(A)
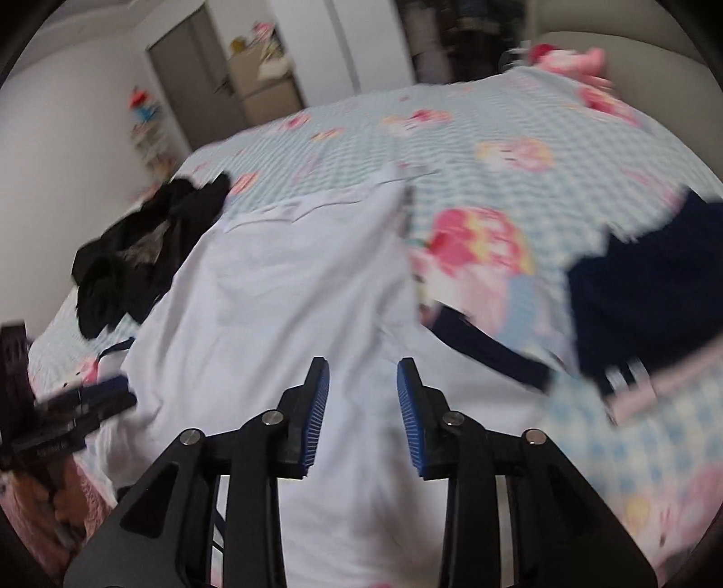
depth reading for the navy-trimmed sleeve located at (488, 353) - 20.1 cm
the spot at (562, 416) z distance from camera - 14.4 cm
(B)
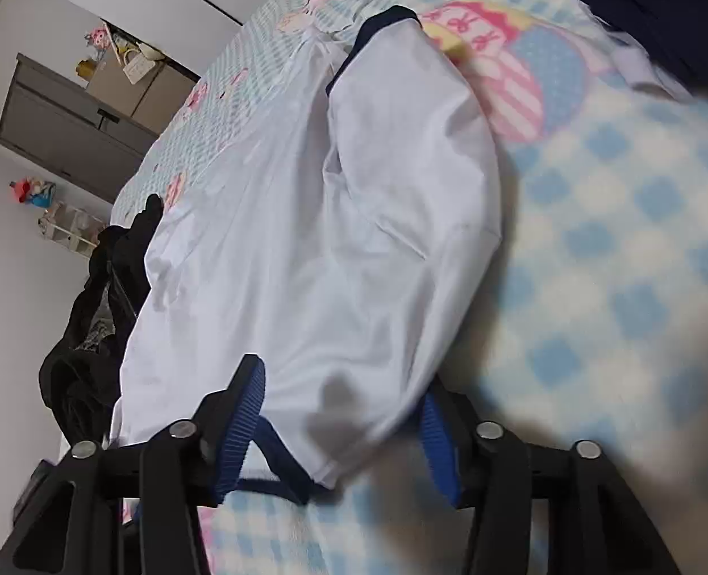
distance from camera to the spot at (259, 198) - 18.8 cm
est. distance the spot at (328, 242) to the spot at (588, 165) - 10.9 cm
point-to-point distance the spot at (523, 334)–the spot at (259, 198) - 15.3 cm
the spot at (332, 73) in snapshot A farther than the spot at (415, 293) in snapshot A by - 116.8 cm
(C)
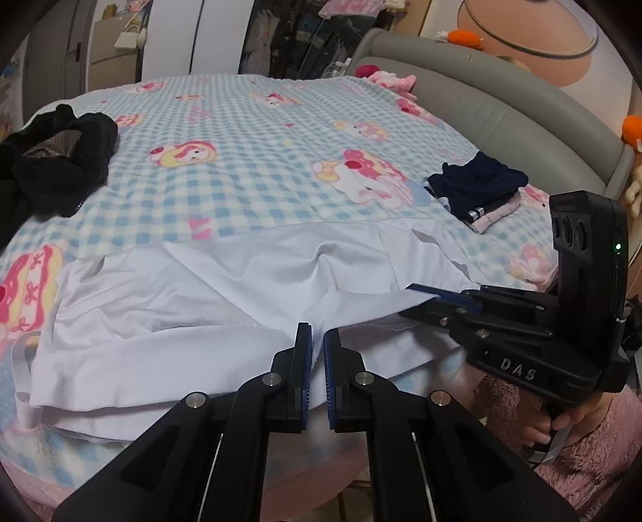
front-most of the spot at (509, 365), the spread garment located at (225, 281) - the spot at (509, 365)
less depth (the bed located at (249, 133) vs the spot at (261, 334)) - the spot at (261, 334)
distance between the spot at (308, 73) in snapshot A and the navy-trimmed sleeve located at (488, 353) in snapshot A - 205.8 cm
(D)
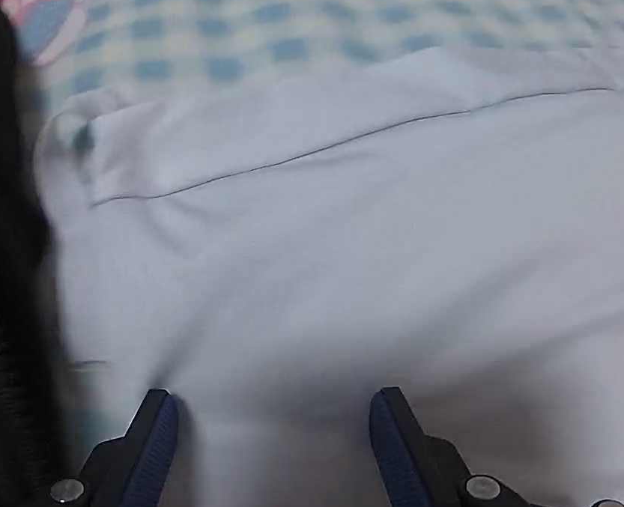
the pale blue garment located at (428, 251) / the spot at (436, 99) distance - 6.8 cm
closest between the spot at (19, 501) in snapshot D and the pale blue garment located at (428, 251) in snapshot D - the spot at (19, 501) in snapshot D
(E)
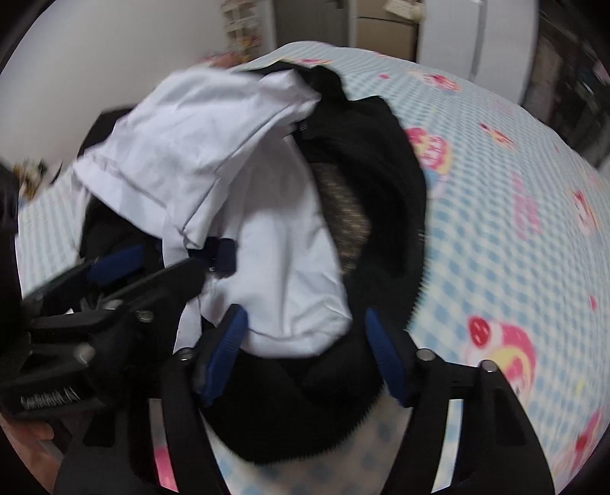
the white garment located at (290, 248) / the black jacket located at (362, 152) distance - 12.2 cm
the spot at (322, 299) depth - 13.3 cm
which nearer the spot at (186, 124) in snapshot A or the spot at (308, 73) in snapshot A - the spot at (308, 73) in snapshot A
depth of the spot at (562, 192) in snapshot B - 10.3 cm
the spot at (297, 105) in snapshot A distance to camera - 169.2 cm
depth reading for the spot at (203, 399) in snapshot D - 10.9 cm
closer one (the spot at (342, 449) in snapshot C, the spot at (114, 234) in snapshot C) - the spot at (342, 449) in snapshot C
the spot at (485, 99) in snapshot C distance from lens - 64.2 cm
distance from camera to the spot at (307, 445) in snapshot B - 11.0 cm
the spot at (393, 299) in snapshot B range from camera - 11.3 cm
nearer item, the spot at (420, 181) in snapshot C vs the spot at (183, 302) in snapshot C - the spot at (183, 302) in snapshot C
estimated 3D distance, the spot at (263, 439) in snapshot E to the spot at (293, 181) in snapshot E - 19.0 cm
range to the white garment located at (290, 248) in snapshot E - 15.0 cm
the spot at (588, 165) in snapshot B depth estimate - 10.0 cm
